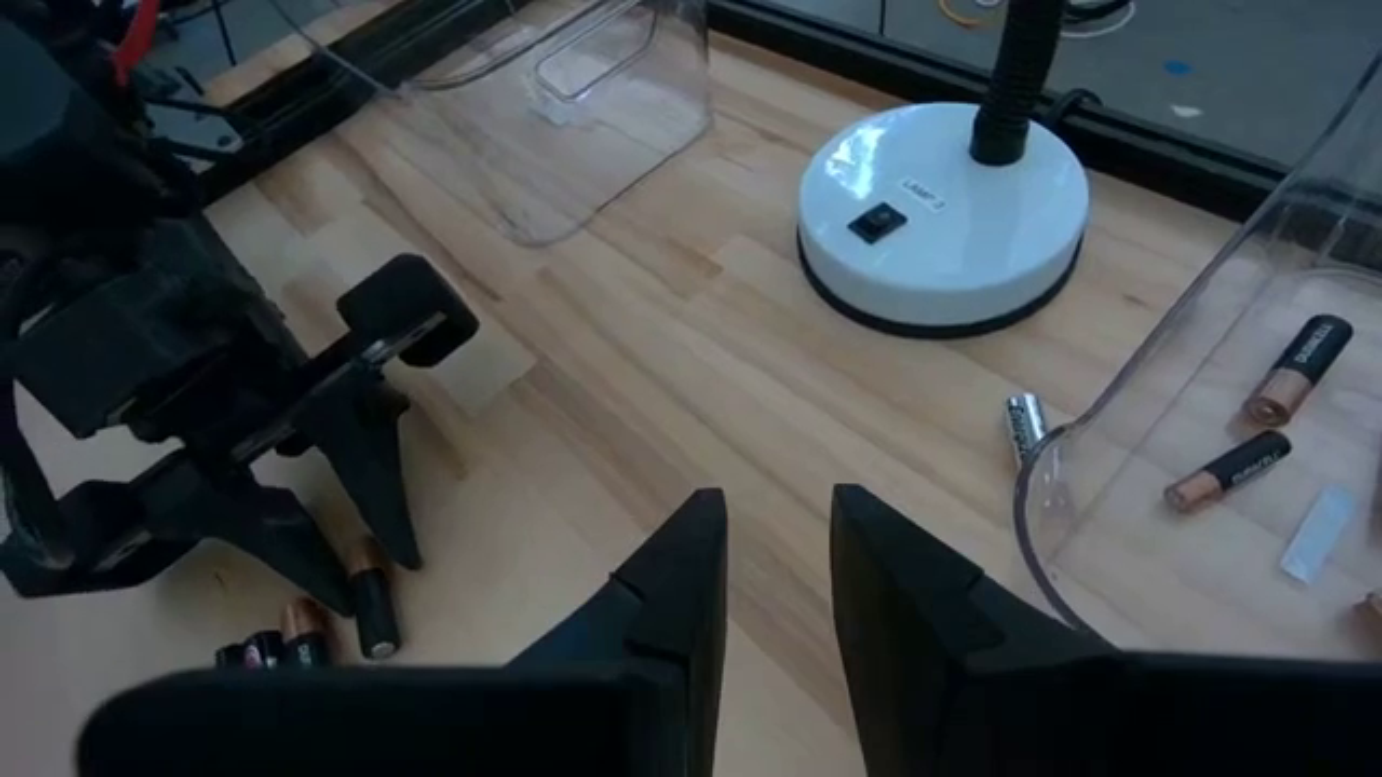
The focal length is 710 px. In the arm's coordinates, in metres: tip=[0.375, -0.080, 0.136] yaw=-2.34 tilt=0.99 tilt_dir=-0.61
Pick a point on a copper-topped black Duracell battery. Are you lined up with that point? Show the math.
Copper-topped black Duracell battery: at (1311, 352)
Spot straight below the gripper: (830, 702)
Offset right in the picture ≈ 0.179 m
Offset up in the picture ≈ 0.105 m
Picture right, in the arm's axes = (cos(yaw), sin(yaw)) = (cos(-2.34), sin(-2.34)) = (-0.696, -0.718)
Picture up, in the arm's axes = (-sin(yaw), cos(yaw)) = (0.718, -0.696)
Move = offset right × picture right + offset up × picture up = 0.179 × (-0.696, -0.718) + 0.105 × (0.718, -0.696) = (-0.049, -0.202) m
Target = tip + move = (0.375, -0.080) + (-0.049, -0.202) = (0.326, -0.282) m
Length of the move = √((-0.049)² + (-0.202)²) = 0.208 m
Lined up (within 0.02 m)? 0.208 ≥ 0.02, so no
